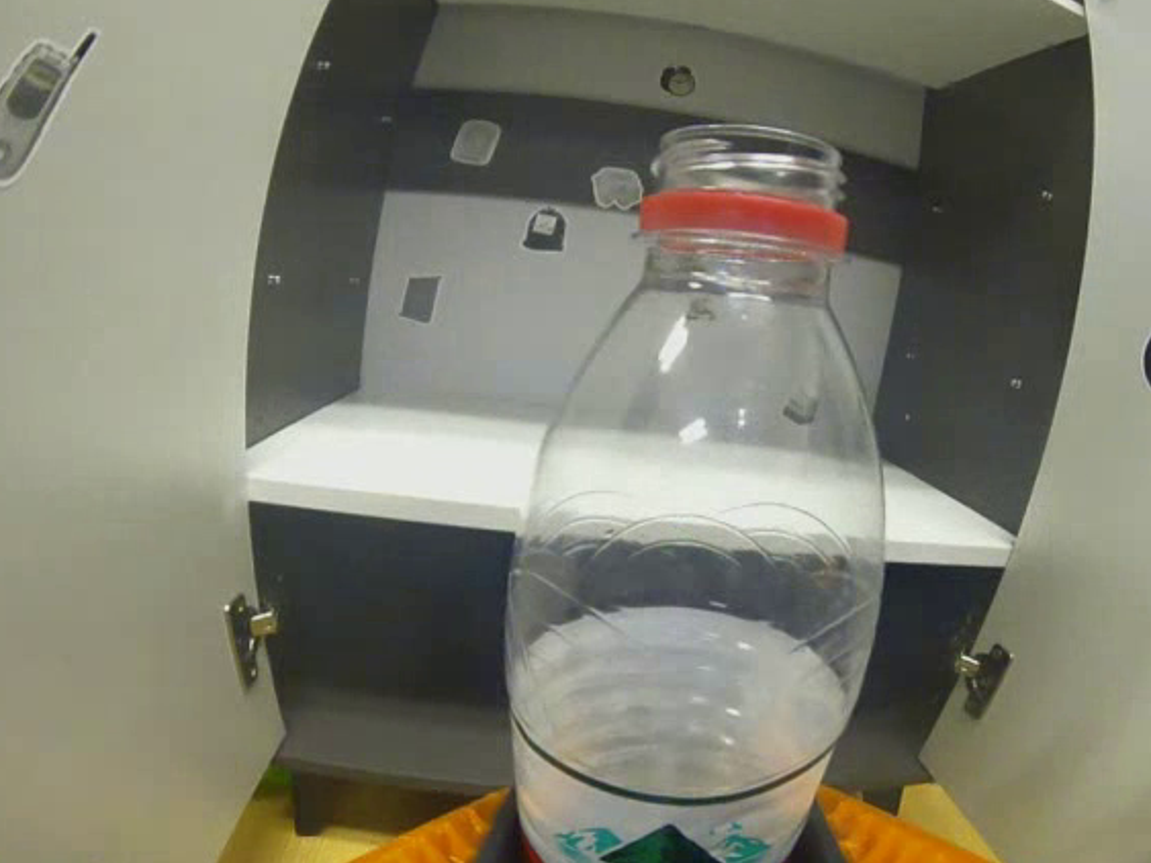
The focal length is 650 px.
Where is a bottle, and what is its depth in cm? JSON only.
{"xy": [692, 600], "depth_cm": 8.6}
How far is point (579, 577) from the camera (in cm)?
9.0
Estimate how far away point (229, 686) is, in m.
0.274
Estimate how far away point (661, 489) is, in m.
0.086
